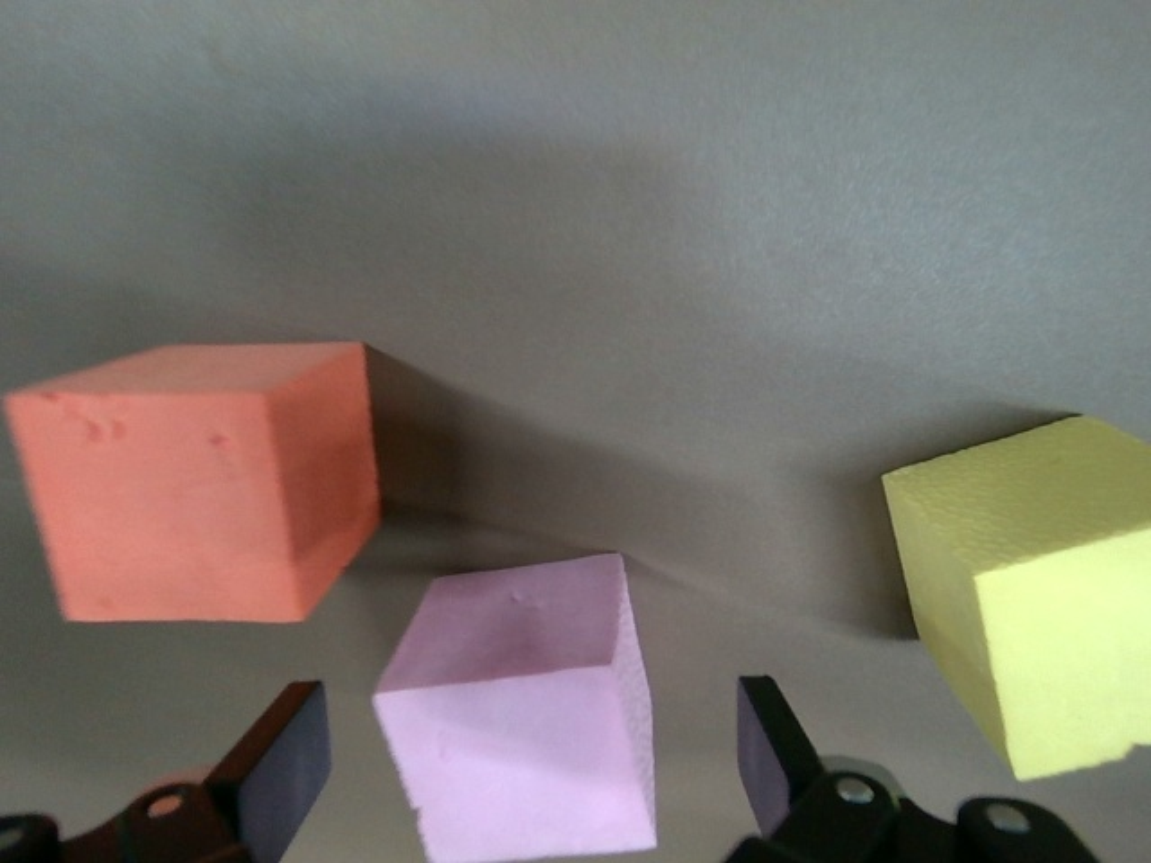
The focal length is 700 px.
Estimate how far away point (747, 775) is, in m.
0.141
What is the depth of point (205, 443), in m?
0.155
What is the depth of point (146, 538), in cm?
16.3
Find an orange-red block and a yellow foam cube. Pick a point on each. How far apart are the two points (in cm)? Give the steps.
Orange-red block: pixel (202, 475), depth ~ 15.7 cm
Yellow foam cube: pixel (1026, 529), depth ~ 16.1 cm
Gap across the image ~ 19.0 cm
Depth gap = 16.1 - 15.7 = 0.4 cm
Distance = sqrt(gap across the image**2 + depth gap**2) = sqrt(19.0**2 + 0.4**2) = 19.0 cm
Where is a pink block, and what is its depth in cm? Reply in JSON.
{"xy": [513, 702], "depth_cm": 16.6}
